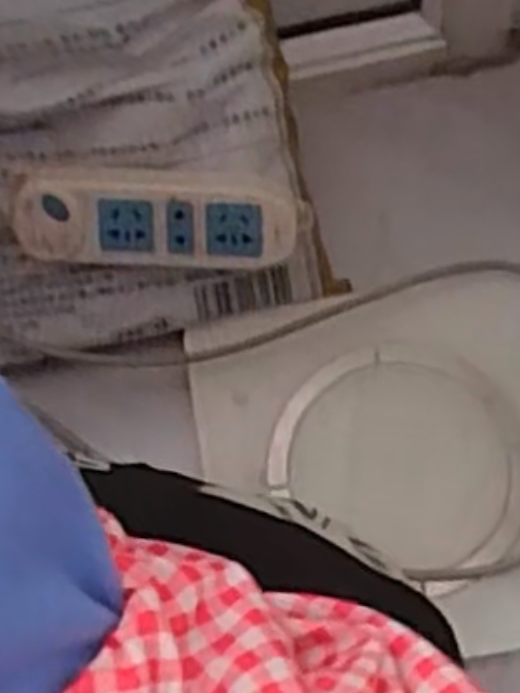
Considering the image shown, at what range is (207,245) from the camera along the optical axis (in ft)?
2.59

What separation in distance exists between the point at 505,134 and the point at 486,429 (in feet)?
0.78

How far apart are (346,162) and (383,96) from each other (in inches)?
2.15

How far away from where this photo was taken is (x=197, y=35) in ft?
2.49

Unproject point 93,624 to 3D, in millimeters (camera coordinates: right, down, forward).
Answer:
(-32, 53, 230)

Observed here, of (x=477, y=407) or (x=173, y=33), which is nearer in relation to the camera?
(x=173, y=33)

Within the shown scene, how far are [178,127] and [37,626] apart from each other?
1.987 ft

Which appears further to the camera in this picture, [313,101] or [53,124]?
[313,101]

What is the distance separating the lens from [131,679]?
0.23m

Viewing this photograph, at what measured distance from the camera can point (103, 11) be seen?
2.363 feet

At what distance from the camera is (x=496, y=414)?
0.82 metres

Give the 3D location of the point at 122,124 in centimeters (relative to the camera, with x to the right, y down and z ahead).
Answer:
(-8.8, -14.2, 79.4)

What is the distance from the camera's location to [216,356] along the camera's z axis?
0.84m

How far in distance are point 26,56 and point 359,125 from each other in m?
0.27

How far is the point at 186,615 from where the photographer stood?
0.25 metres

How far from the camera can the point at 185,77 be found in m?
0.77

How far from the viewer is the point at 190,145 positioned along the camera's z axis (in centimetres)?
79.9

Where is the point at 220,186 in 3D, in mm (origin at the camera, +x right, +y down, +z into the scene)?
(-25, -100, 776)

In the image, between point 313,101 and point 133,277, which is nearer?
point 133,277

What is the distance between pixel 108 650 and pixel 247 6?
60.6 cm

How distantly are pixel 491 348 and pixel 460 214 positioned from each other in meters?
0.14
